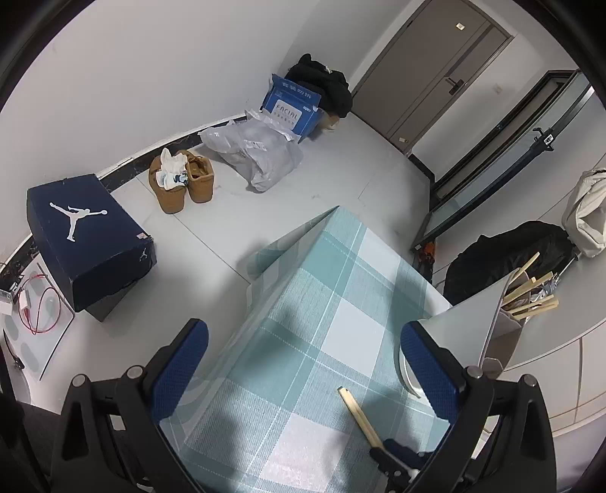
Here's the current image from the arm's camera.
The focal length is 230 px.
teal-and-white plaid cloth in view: yes
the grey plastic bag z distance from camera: 74.0 cm
